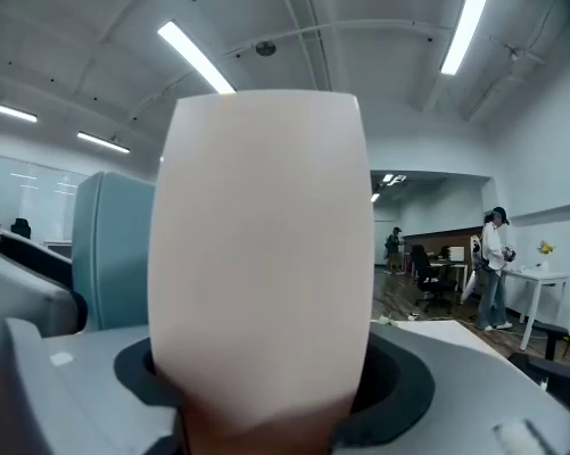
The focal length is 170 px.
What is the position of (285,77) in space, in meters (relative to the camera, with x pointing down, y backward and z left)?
(-2.346, -2.219, -0.047)

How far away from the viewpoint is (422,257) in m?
2.60

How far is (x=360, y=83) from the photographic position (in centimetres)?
210.7

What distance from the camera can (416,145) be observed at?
2.18m

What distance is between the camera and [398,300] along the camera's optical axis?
271.5 centimetres

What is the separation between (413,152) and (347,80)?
146.0 centimetres

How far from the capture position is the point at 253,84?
235.7 cm

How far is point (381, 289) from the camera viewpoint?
3503 mm

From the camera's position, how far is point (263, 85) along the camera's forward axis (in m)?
2.39

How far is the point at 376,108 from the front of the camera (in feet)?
7.87

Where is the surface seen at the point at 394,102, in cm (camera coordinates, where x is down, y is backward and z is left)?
(-208.2, -230.3, -186.9)

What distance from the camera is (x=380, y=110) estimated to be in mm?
2376

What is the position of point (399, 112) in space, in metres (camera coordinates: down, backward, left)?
(-1.885, -2.275, -1.915)
